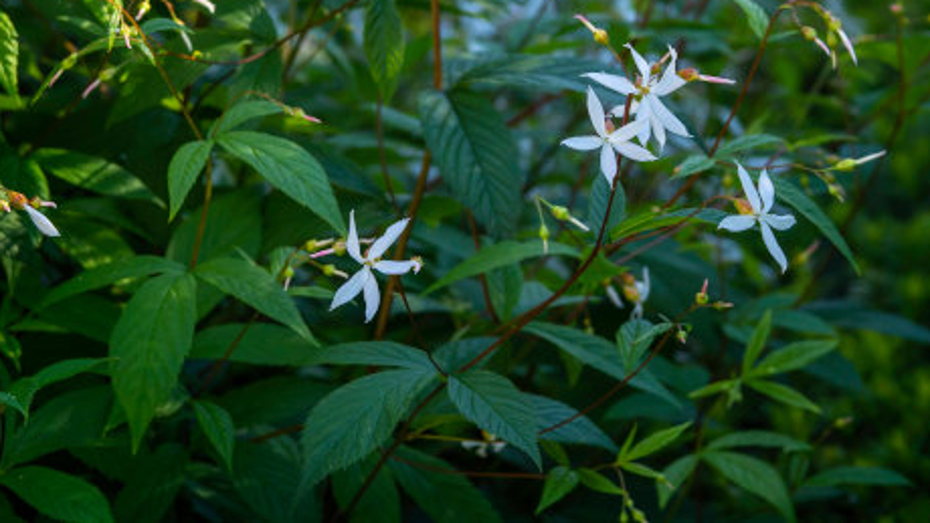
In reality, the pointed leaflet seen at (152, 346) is 3 cm wide.
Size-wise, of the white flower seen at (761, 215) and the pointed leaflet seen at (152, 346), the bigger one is the pointed leaflet.
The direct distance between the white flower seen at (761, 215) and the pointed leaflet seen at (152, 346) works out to 21 cm.
